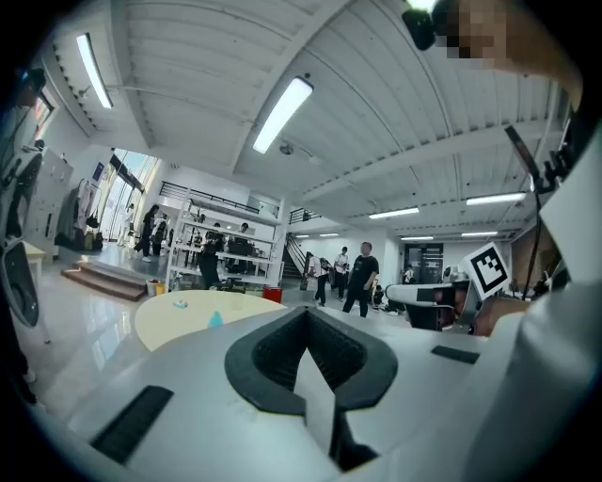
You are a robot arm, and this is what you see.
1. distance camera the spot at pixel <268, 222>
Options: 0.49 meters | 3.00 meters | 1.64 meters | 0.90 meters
3.00 meters
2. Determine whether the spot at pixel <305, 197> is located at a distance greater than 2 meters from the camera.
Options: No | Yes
Yes
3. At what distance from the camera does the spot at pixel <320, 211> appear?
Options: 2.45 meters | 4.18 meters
4.18 meters
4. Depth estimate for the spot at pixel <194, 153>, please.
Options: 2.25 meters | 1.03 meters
2.25 meters
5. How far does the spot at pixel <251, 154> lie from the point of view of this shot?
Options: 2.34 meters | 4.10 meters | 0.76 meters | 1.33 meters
2.34 meters
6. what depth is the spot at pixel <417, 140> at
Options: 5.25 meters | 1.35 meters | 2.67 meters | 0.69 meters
1.35 meters
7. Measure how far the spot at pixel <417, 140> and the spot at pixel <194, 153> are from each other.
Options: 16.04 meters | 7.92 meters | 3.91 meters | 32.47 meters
3.91 meters
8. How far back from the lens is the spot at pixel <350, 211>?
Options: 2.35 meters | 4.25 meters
4.25 meters
